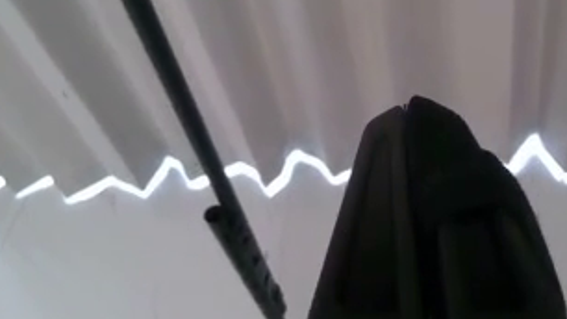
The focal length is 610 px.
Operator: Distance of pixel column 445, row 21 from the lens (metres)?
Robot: 1.14
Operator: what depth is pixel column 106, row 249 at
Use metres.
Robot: 1.64
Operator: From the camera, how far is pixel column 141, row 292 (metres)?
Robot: 1.55
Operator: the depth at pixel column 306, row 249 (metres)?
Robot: 1.52
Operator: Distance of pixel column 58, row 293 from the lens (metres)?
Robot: 1.61
